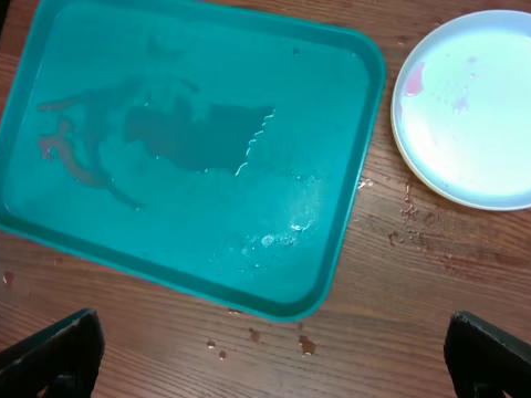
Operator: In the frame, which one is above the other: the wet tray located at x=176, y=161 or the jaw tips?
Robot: the wet tray located at x=176, y=161
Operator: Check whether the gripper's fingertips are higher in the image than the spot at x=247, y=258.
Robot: no
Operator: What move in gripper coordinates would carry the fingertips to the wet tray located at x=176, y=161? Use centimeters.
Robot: left: 10.7 cm / down: 5.7 cm / forward: 30.1 cm
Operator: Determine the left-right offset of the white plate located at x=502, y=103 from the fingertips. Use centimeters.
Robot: right: 22.1 cm
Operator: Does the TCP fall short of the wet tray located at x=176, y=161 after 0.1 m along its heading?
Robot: yes
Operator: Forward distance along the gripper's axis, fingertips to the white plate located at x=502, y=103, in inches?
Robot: 11.0 in
